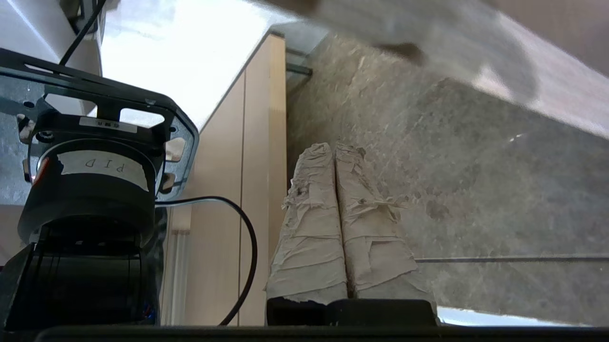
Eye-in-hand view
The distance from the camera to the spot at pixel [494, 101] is 36.2 cm.
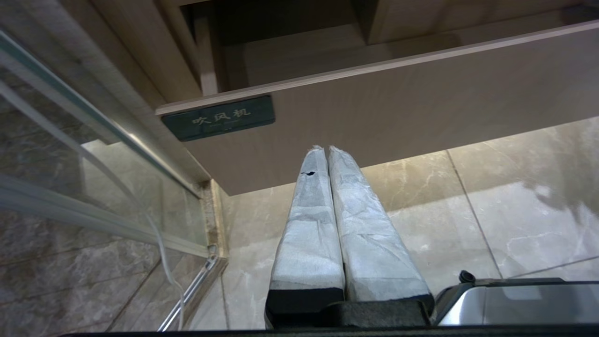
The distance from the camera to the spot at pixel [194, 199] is 62.4 cm.
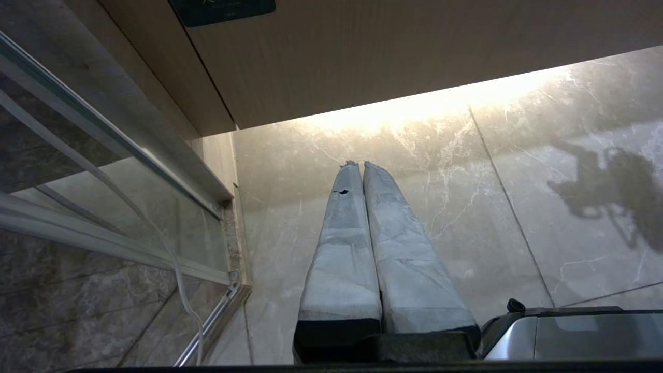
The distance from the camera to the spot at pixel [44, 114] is 25.4 cm.
